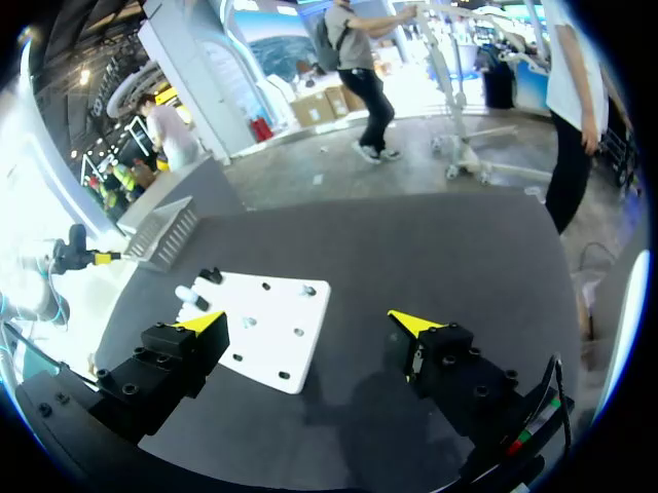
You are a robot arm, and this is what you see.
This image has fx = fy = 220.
depth of the point at x=443, y=118: 1.92 m
depth of the point at x=324, y=92: 2.38 m
depth of the point at x=330, y=408: 0.19 m
depth of the point at x=413, y=197: 0.35 m
